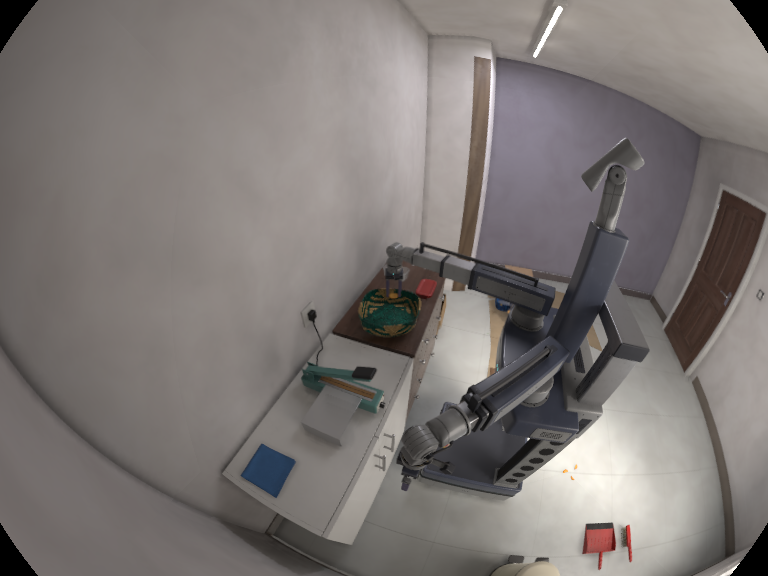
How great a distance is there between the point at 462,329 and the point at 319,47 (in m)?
2.363

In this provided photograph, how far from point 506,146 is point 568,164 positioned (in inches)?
30.19

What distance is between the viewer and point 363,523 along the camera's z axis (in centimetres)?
110.2

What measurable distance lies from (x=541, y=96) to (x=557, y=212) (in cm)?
136.6

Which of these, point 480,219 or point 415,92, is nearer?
point 415,92

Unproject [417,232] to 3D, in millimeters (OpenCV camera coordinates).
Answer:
(325, -539, 2585)

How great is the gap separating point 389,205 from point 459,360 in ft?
4.423

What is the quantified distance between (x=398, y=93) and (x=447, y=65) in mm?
886

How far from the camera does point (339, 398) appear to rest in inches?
35.57

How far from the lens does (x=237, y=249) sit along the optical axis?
662 millimetres

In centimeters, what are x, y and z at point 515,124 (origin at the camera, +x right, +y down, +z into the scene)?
(141.1, -175.5, 230.7)

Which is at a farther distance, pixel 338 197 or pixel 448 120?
pixel 448 120

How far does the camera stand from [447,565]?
0.865 metres

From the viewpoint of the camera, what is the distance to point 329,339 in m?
1.237

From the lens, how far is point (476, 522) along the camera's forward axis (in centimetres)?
106.7

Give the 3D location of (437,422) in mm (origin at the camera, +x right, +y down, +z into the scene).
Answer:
(109, 275, 501)

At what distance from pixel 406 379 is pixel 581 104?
323.9 centimetres

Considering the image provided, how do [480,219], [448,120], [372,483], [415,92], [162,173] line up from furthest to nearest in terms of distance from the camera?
[480,219]
[448,120]
[415,92]
[372,483]
[162,173]

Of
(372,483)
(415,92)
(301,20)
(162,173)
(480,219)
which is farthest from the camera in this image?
(480,219)

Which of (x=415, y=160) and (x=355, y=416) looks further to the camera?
(x=415, y=160)

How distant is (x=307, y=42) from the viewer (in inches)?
24.20

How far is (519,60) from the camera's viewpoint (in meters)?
1.864

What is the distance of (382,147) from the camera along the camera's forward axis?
54.62 inches
